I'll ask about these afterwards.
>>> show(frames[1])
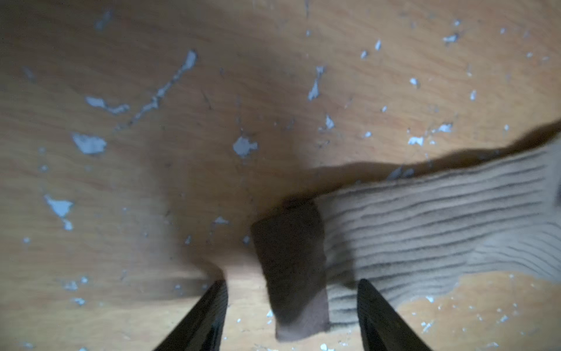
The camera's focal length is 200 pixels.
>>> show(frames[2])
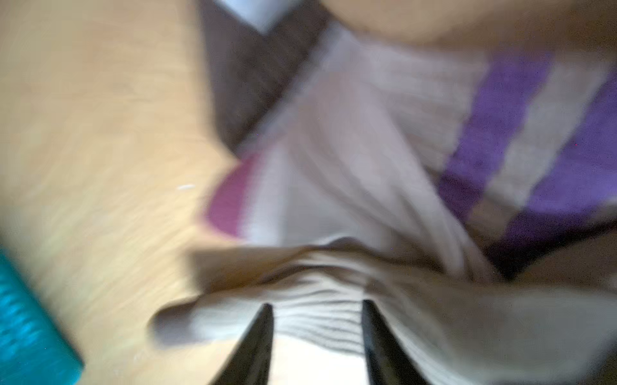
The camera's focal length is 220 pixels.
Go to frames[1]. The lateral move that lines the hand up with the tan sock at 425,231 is 8 cm right.
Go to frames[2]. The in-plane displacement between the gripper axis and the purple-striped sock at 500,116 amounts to 6 cm right and 8 cm up.
